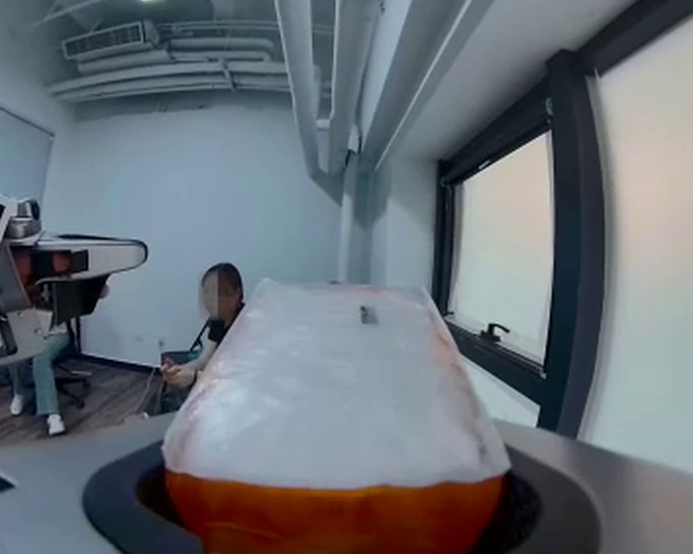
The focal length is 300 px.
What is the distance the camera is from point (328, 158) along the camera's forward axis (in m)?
2.103

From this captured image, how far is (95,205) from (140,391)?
192.3cm

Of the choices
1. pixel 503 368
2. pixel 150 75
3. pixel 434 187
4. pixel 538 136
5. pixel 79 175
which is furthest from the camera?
pixel 79 175

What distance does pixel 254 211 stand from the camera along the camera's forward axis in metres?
2.534

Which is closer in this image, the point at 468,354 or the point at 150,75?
the point at 468,354

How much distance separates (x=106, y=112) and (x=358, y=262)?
3.122 m

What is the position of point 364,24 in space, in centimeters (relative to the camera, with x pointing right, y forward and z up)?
(5.9, 76.7, 79.6)

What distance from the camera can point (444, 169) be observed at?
1448 millimetres

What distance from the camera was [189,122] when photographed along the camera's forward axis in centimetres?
246.6

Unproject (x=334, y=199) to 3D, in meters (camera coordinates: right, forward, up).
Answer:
(-0.104, 2.572, 0.686)

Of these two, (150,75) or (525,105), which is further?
(150,75)

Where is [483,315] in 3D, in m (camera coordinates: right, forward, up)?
(0.564, 1.158, -0.159)

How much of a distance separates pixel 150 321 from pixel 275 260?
1389mm

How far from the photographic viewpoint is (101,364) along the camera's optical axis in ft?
8.232

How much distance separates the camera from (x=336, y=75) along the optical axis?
109.5cm

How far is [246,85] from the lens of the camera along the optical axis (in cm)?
217.4

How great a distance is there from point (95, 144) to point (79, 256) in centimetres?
356.3

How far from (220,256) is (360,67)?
203.8 centimetres

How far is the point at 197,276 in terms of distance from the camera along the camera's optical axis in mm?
2535

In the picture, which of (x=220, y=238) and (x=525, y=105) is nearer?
(x=525, y=105)

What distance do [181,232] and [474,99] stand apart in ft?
8.396

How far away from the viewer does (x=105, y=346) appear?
252.4 centimetres

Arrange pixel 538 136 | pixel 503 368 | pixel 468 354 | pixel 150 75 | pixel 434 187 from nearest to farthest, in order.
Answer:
pixel 538 136, pixel 503 368, pixel 468 354, pixel 434 187, pixel 150 75
